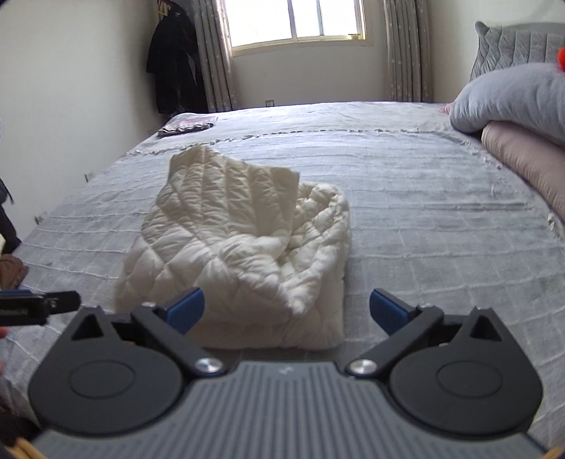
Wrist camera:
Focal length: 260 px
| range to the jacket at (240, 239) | 26 centimeters |
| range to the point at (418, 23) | 166 centimeters |
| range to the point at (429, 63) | 188 centimeters |
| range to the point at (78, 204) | 68 centimeters |
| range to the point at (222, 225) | 29 centimeters |
